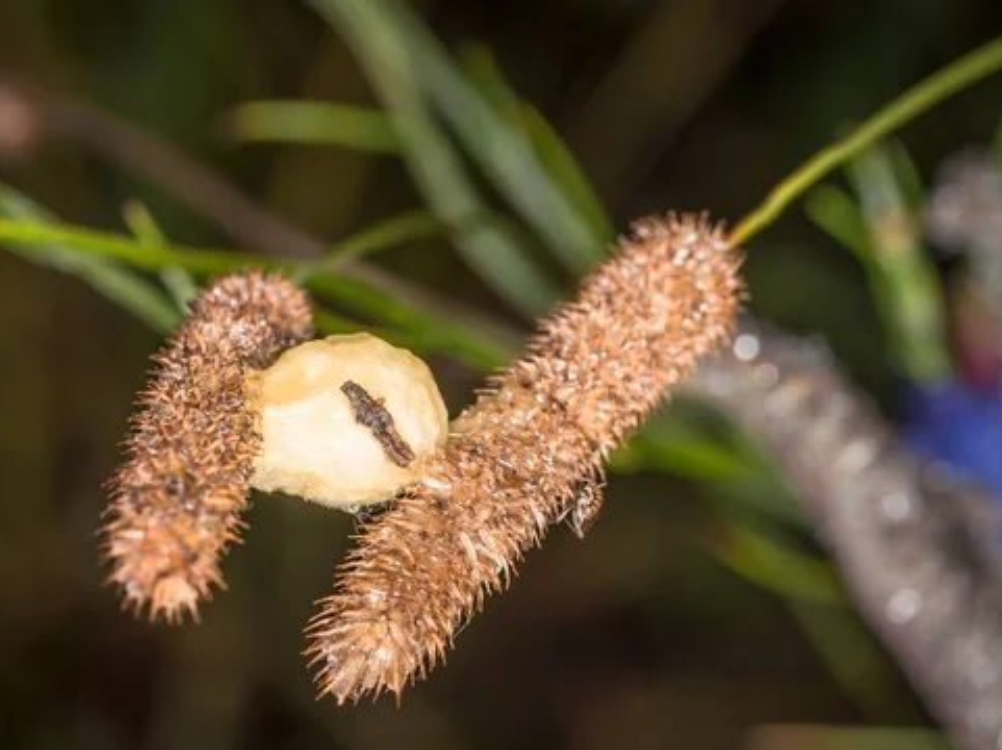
<question>In this picture, how far from the camera is the curved brown spike at [194, 444]? Round it.</question>
<answer>0.08 m.</answer>
<question>In this picture, how far from the camera is the pale yellow pod at [336, 426]? Round it.</question>
<answer>0.09 m.</answer>
